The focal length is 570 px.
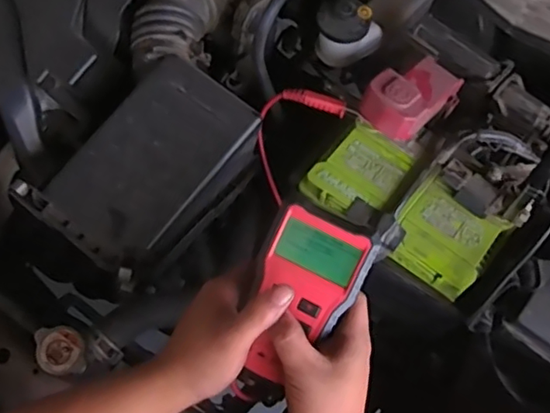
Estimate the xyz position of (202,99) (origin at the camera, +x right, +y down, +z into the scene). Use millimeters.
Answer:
(-69, -102, 549)

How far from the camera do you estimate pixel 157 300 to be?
0.63 meters

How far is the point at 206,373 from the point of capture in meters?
0.42

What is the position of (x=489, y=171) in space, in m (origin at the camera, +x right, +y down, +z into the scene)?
(0.201, -0.032, 0.537)

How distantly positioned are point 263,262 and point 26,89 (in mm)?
343

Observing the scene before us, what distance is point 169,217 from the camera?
1.750ft

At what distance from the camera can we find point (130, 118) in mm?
549

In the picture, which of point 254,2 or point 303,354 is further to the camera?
point 254,2

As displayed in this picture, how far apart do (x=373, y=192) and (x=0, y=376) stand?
0.41m

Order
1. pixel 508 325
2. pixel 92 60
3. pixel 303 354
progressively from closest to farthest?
pixel 303 354 → pixel 508 325 → pixel 92 60

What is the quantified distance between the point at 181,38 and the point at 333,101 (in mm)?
165

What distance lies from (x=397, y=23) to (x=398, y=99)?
179 millimetres

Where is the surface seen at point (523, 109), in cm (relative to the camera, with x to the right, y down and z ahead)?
(25.1, -9.8, 57.9)

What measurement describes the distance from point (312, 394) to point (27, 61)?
43.7 cm

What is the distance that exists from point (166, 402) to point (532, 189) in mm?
345

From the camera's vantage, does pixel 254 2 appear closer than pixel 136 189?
No

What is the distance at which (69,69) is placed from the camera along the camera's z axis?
594 millimetres

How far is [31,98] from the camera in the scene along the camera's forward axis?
23.83 inches

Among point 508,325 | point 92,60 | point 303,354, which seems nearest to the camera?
point 303,354

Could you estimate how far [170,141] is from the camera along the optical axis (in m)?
0.54

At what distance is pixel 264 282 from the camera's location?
44.3 centimetres

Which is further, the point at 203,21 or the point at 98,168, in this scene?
the point at 203,21

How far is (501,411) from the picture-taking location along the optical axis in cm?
58.0
